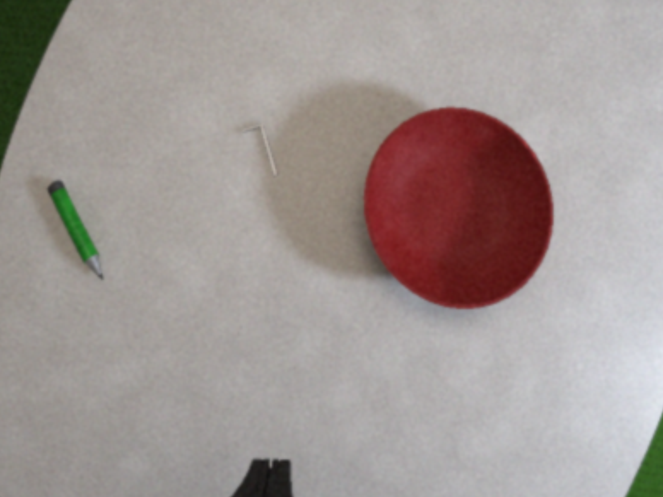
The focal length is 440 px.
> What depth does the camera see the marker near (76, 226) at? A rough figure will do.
29 centimeters
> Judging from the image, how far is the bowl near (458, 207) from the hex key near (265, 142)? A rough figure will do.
15 centimeters
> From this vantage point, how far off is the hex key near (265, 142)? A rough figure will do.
31 centimeters
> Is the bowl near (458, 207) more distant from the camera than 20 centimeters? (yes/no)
yes
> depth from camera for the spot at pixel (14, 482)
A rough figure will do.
29 centimeters
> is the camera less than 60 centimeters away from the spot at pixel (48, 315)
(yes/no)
yes
